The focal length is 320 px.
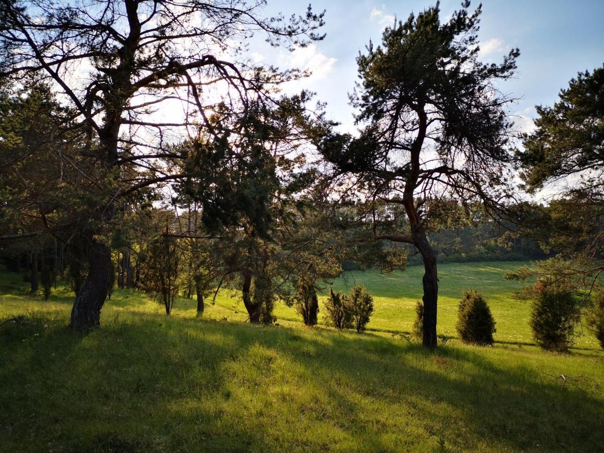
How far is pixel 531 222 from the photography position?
9.24 m

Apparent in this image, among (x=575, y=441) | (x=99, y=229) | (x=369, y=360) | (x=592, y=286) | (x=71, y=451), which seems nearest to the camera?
(x=71, y=451)

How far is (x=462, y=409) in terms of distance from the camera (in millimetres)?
5734

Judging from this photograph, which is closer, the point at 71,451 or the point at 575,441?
the point at 71,451

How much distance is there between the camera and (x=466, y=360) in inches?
353

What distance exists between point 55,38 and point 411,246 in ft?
37.5

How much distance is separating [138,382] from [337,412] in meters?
3.57

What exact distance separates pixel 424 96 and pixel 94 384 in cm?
980

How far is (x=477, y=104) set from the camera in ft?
28.4

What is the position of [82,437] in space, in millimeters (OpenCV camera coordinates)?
(-2909, 2789, 4254)

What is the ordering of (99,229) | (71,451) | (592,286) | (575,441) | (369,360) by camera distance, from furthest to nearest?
(592,286), (369,360), (99,229), (575,441), (71,451)

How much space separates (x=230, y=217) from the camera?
17.4ft

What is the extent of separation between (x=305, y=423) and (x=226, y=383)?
72.0 inches

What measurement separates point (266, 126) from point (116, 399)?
215 inches

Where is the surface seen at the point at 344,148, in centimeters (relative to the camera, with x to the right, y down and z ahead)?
(118, -220, 903)

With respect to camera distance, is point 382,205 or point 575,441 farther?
point 382,205

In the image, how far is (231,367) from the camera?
262 inches

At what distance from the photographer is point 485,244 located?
10852mm

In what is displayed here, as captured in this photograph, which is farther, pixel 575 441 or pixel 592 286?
pixel 592 286

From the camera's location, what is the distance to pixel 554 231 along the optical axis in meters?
9.15

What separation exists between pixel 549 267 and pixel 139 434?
13.2 metres

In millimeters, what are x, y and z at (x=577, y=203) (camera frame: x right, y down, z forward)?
(9771, -812, 11391)

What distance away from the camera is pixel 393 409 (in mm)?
5469
